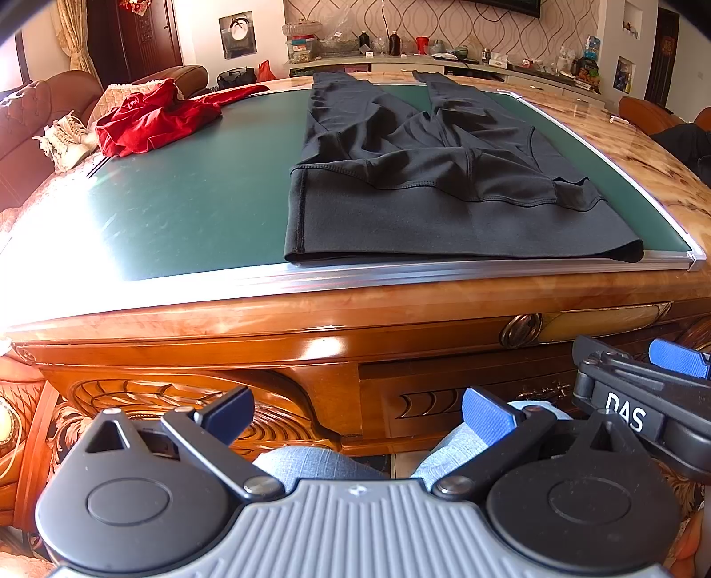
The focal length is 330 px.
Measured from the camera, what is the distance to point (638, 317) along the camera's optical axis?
249 millimetres

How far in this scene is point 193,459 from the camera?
0.067m

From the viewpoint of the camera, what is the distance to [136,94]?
386 mm

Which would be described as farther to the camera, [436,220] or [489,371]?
[489,371]

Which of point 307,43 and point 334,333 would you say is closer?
point 334,333

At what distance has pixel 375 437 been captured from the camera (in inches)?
18.00

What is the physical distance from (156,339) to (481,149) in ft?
1.093

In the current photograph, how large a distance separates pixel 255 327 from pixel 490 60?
2316mm

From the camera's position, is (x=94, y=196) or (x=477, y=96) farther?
(x=477, y=96)

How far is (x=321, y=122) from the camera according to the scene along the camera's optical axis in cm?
38.6

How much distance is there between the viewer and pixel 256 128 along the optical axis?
40.3 centimetres

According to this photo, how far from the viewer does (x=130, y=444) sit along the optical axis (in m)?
0.062

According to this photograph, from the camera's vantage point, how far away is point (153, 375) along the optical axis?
0.948ft

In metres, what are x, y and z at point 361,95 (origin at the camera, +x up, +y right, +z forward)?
(0.359, 0.003, 0.474)

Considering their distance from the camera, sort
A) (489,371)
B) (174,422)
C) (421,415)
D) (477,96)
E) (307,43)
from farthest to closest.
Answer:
1. (307,43)
2. (477,96)
3. (421,415)
4. (489,371)
5. (174,422)

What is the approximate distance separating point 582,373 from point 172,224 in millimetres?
319

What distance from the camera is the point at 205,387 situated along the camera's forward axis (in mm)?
304

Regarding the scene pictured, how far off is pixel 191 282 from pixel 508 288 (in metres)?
0.221

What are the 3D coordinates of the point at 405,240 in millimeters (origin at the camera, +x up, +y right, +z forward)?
(43, 29, 204)

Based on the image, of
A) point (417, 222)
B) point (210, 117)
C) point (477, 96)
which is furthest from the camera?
point (477, 96)

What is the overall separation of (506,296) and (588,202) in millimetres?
154

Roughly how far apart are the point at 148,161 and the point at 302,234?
1.192ft

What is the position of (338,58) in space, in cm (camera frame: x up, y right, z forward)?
(153.3, -13.0, 160.0)
